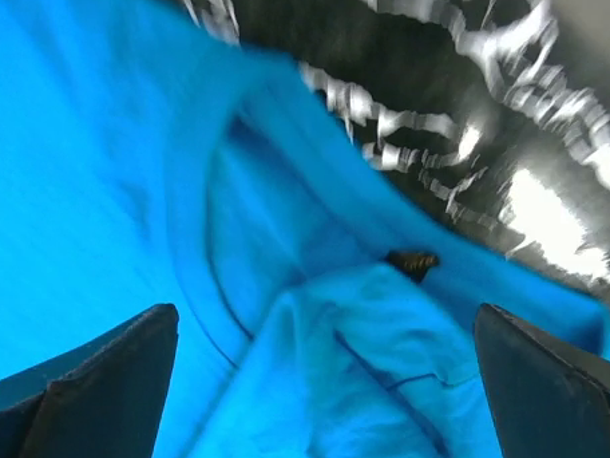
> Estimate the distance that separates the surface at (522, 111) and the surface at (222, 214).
0.114 meters.
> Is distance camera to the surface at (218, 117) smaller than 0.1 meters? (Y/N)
N.
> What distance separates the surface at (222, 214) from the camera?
0.205 meters.
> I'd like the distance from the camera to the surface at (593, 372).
0.090 meters.
